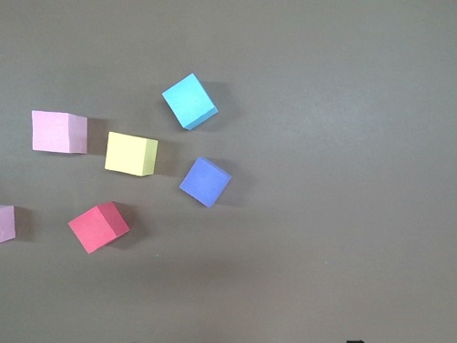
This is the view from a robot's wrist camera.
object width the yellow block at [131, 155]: 77 millimetres
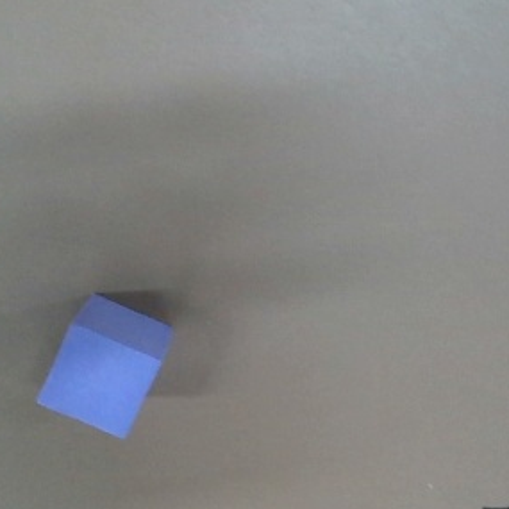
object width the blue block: 60 millimetres
